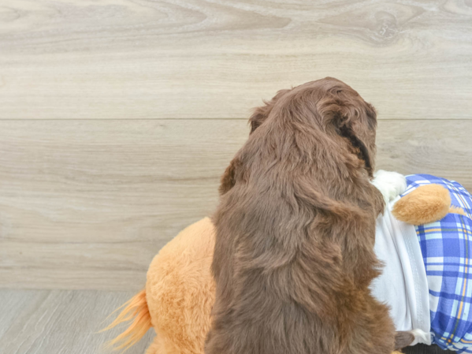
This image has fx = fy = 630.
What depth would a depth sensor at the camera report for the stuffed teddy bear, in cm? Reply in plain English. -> 50.2 centimetres or so.
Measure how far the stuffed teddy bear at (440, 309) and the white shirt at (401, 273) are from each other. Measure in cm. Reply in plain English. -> About 4.3 centimetres apart.
